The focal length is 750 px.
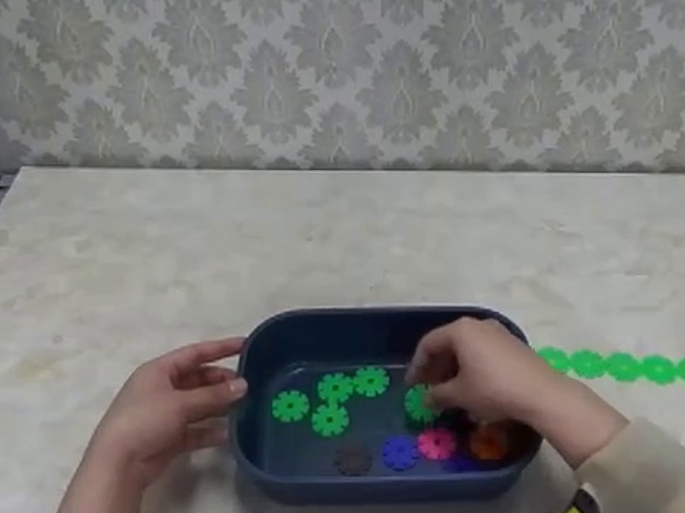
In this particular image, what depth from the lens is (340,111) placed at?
0.847 metres

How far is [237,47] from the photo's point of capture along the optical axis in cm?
79.7

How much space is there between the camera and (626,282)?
745 millimetres

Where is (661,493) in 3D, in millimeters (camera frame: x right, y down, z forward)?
(202, 150, 464)

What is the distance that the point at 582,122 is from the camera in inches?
32.64

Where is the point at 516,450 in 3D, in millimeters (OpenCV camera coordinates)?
(147, 163, 626)

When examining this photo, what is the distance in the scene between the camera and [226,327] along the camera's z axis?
2.448 feet

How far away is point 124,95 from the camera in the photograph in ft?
2.812

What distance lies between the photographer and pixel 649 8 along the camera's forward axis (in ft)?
2.373

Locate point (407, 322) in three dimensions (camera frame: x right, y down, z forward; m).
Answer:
(0.062, 0.061, 0.703)

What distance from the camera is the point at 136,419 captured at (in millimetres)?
541

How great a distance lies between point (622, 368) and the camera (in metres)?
0.679

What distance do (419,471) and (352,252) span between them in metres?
0.262
